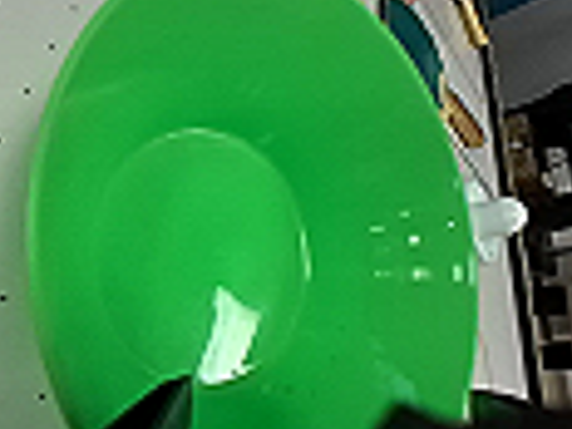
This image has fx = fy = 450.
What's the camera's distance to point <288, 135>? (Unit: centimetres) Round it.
Maybe 22 cm.

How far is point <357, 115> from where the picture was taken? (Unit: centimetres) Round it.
Roughly 21 cm from the viewpoint.

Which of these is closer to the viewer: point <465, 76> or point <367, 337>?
Point <367, 337>.

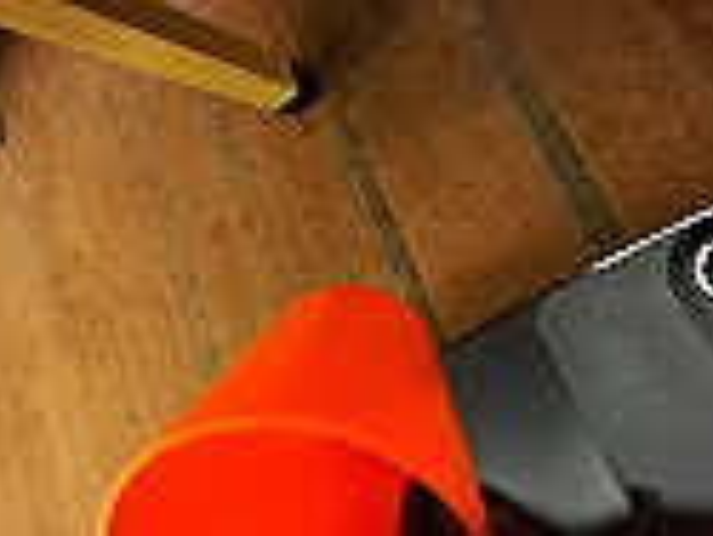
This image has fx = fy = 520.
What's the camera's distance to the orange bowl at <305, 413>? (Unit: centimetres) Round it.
Maybe 11 cm.

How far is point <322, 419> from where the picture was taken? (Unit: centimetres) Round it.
Roughly 11 cm from the viewpoint.

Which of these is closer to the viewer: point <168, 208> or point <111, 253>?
Point <168, 208>.

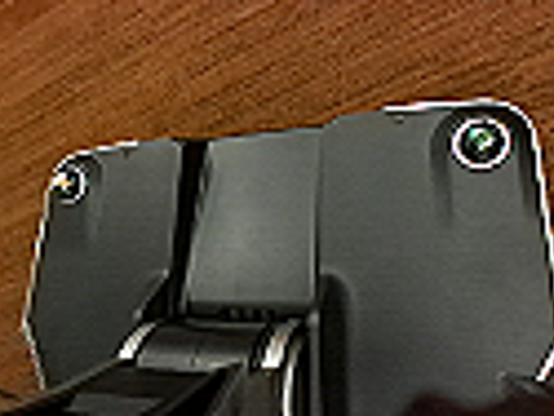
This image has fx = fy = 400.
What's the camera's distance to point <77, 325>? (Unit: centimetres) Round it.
Maybe 53 cm.

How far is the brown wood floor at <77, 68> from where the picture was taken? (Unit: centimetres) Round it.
Roughly 95 cm from the viewpoint.

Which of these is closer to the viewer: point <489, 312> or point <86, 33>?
Point <489, 312>.

